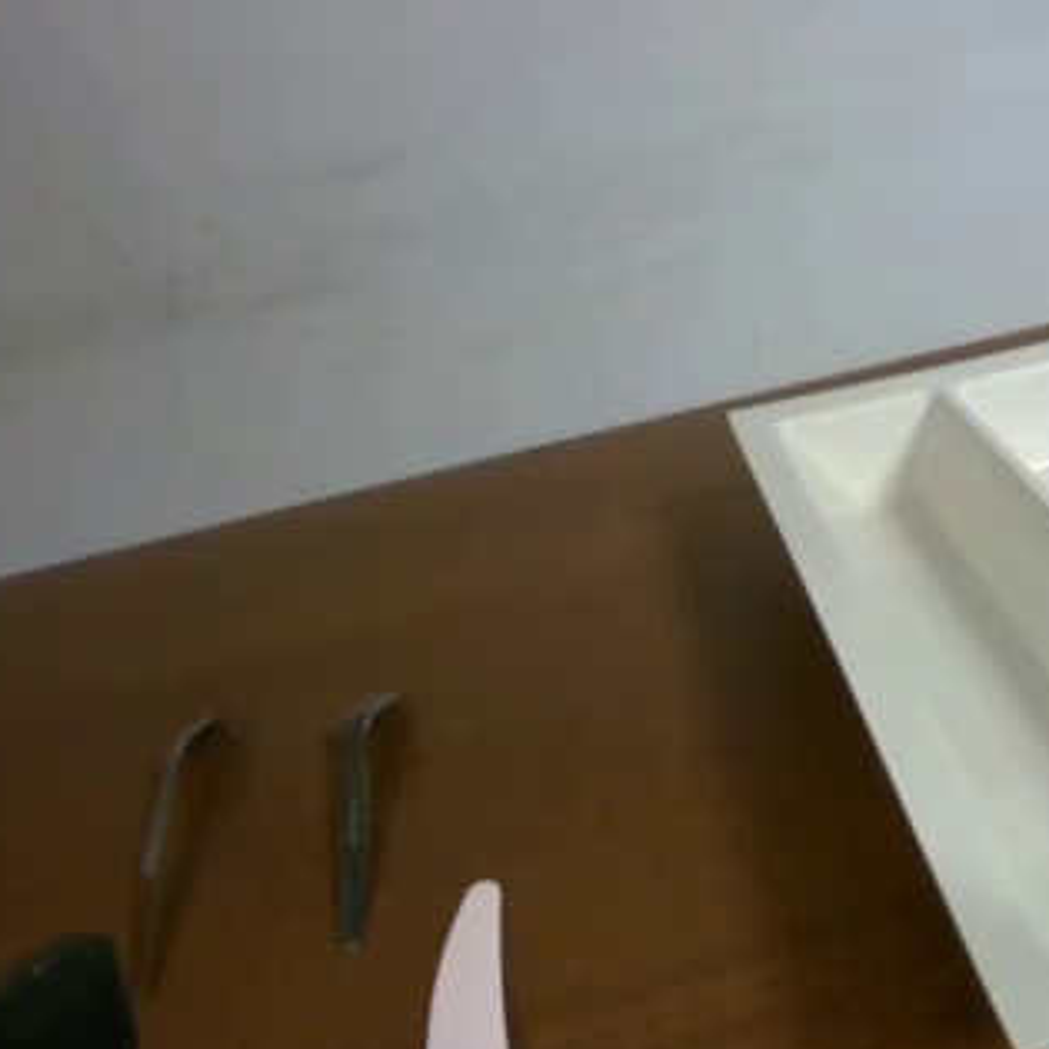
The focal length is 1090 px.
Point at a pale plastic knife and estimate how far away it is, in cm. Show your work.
Position in the image: (464, 1047)
Edges: (428, 1048), (508, 1040)
Size in the image = √((508 - 428)² + (1048 - 1040)²) = 80 px
True size ≈ 2.2 cm
Depth = focal length · true size / size in the image = 1090 · 2.2 / 80 = 30.0 cm
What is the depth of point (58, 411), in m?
0.560
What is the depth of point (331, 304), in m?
0.557
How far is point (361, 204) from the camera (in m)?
0.535
